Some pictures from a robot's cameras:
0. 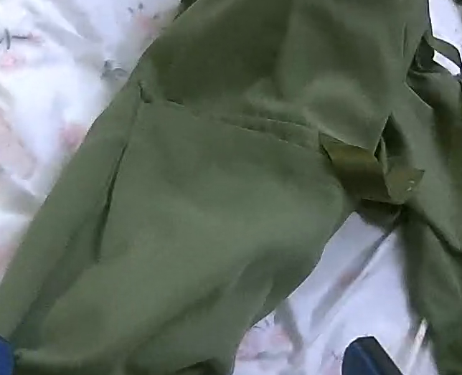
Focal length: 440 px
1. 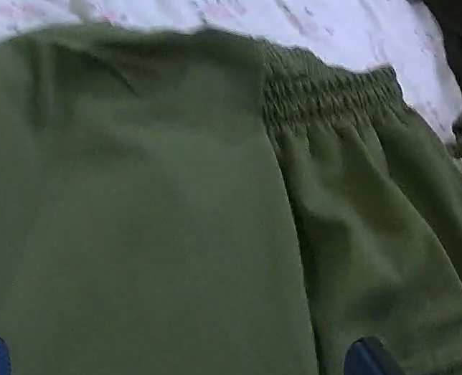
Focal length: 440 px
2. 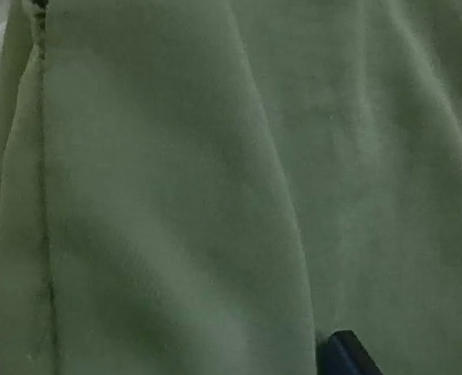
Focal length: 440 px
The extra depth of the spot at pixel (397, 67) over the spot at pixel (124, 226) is 6.3 centimetres.
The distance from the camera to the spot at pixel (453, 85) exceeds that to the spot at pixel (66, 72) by 8.0 centimetres.
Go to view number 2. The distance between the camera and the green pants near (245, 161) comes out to 9.4 centimetres.
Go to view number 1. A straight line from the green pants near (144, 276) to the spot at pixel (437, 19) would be 44.7 centimetres long.
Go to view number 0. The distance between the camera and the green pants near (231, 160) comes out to 23.3 centimetres.
